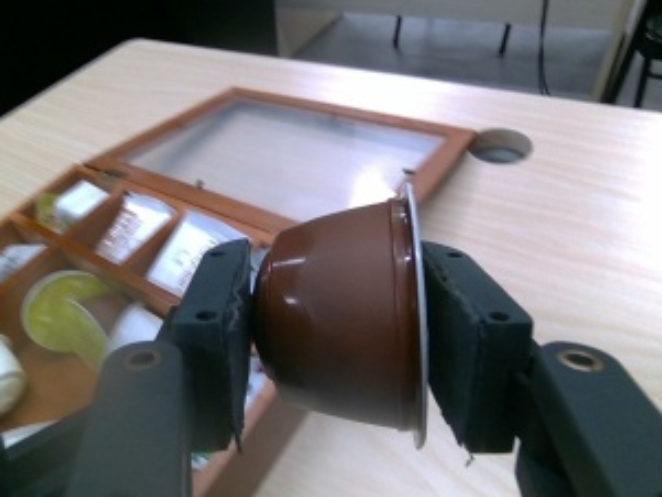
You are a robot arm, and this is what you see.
Could you work out the distance between the brown capsule at (335, 311) and pixel (56, 267)? [millimetres] Reply in plain English. -> Somewhere around 286 mm.
Which is closer to where the photo was taken from, pixel (56, 267) or the box at (97, 168)? Reply in plain English. -> Pixel (56, 267) is closest.
Compute the depth of pixel (564, 238) in camera coordinates. [millimetres] Reply in plain English. -> 325 mm, roughly.
Work out how far the brown capsule at (335, 311) is from the camera's viewpoint. [millimetres] Reply in plain English. -> Estimated at 87 mm.
So how far away from us is pixel (608, 286) in this picture? [millimetres] Reply in plain English. -> About 296 mm from the camera.
how far away is pixel (440, 157) from the camera in this shot
[millimetres] Reply in plain English. -> Depth: 359 mm.
